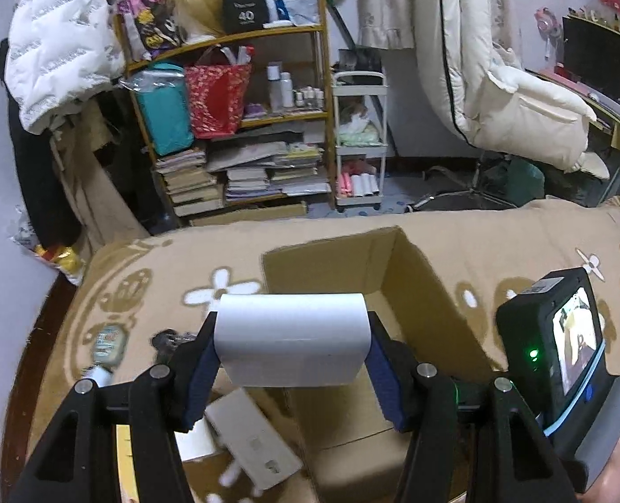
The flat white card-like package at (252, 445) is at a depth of 21.5 cm.
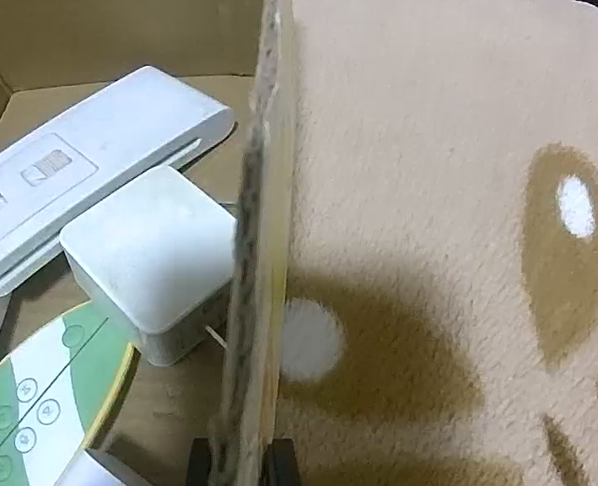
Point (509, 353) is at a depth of 16.1 cm.
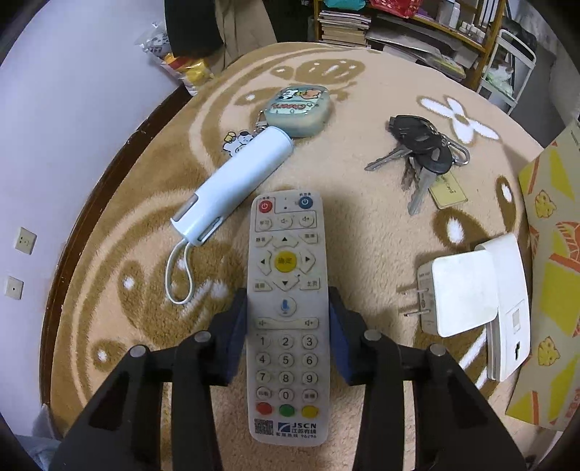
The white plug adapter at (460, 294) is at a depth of 9.5 cm.
